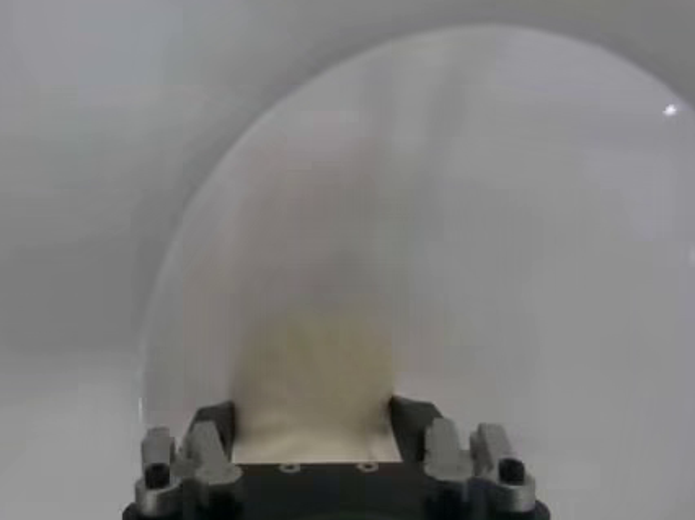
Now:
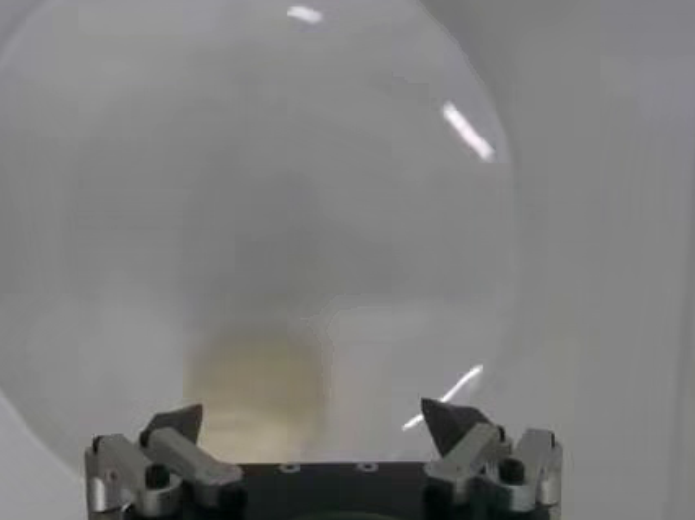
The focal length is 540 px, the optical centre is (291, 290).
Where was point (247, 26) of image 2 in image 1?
[471, 138]
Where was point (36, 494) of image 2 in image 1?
out of view
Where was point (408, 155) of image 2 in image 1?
[650, 285]
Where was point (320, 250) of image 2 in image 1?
[535, 395]
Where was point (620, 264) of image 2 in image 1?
out of view
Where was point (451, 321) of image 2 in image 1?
[690, 486]
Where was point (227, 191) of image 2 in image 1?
[434, 326]
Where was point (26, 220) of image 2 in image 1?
[214, 361]
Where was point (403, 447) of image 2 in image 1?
out of view
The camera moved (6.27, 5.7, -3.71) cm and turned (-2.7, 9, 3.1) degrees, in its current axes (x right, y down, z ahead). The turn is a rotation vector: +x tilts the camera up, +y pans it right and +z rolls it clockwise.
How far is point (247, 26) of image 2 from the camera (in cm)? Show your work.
Match in image 1: (471, 138)
Lens distortion: small
Corrected for the turn = (471, 138) rotated by (2.7, -9, -3.1) degrees = (374, 109)
Parallax in x = 374 − 247 = 127 px
Pixels from centre = 374 − 291 = 83 px
Depth = (focal length × move right − pixels from centre × move ahead) / parallax = (540 × 6.27 − 83 × (-3.71)) / 127 = (3385.8 − (-307.93)) / 127 = 3693.73 / 127 = 29.1 cm
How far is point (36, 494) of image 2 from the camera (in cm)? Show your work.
Match in image 1: out of view, so can't triangulate
Depth by eye ≈ 28.7 cm
